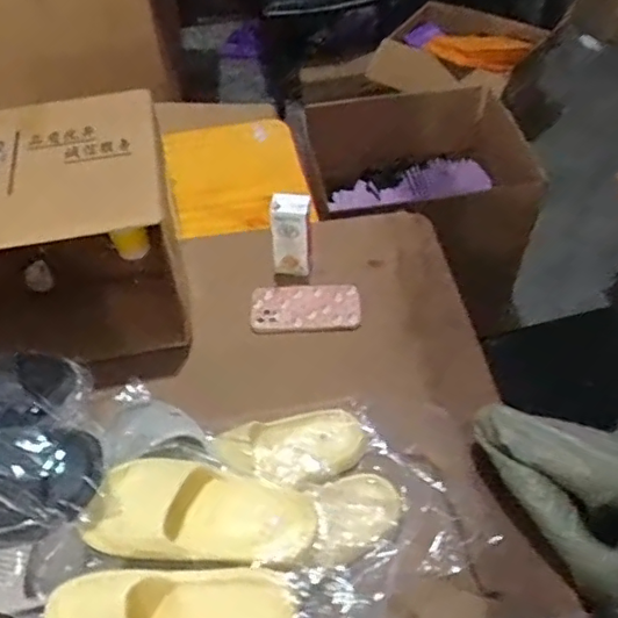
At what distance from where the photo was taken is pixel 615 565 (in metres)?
0.695

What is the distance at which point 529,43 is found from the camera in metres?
1.883

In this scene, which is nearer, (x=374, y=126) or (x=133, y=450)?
(x=133, y=450)

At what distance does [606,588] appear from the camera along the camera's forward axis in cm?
70.3

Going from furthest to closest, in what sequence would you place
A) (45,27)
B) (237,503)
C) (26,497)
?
(45,27) → (237,503) → (26,497)

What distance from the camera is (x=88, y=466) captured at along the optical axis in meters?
0.650

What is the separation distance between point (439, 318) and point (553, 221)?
75.7cm

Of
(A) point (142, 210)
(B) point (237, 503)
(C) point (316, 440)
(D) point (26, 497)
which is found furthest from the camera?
(A) point (142, 210)

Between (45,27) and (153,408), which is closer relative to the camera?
(153,408)

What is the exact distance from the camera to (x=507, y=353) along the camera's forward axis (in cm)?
118.4

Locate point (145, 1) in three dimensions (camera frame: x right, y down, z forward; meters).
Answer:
(-0.423, -0.796, 1.678)

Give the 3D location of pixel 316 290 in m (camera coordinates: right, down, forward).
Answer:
(0.011, -0.027, 0.957)

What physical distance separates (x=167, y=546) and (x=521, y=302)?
1176 mm

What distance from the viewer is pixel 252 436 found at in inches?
30.44

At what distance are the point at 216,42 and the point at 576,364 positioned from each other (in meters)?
1.636

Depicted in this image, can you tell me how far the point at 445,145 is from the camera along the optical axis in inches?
60.93

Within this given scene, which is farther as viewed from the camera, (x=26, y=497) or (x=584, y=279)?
(x=584, y=279)

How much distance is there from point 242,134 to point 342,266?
428 mm

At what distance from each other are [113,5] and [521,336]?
1.343m

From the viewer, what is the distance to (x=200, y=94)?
2335 mm

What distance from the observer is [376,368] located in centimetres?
92.8

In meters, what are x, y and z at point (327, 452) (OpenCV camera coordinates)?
(0.021, 0.168, 0.757)

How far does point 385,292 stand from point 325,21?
1385 millimetres
